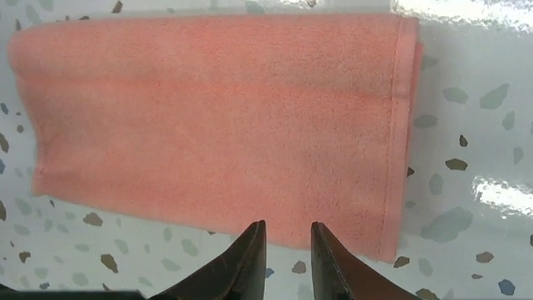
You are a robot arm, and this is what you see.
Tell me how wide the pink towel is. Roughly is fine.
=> Approx. 12 cm.
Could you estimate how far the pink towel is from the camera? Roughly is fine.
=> Approx. 21 cm.
